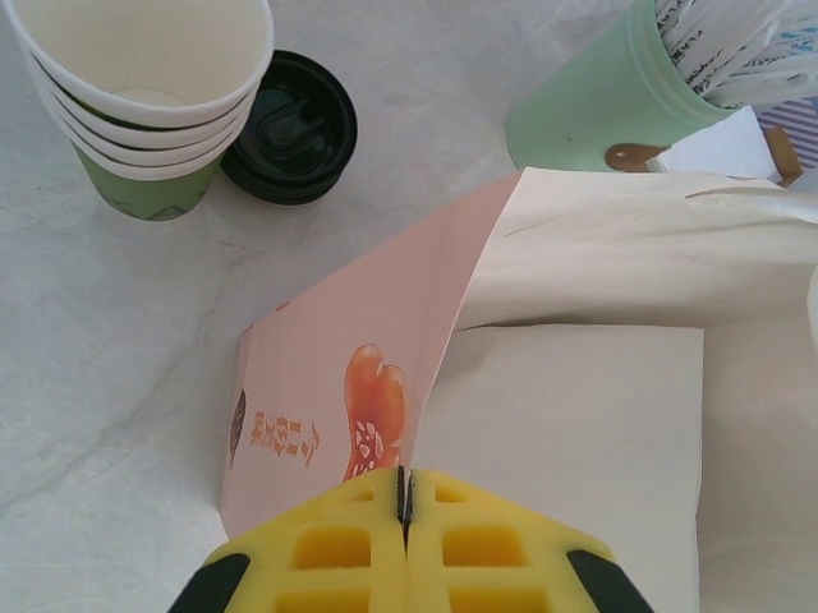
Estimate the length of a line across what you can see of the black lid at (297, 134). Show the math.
Real size ≈ 9.4 cm
Edge pixels: (266, 200), (328, 72)
Size in pixels = √((328 - 266)² + (200 - 72)²) = 142 px
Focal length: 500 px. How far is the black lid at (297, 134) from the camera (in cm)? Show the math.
Depth = focal length × real size / size in pixels = 500 × 9.4 / 142 = 33.1 cm
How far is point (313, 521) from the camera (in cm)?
7.2
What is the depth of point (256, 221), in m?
0.342
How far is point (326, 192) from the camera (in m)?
0.341
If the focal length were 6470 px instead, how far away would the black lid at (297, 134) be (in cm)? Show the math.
Depth = focal length × real size / size in pixels = 6470 × 9.4 / 142 = 428.3 cm
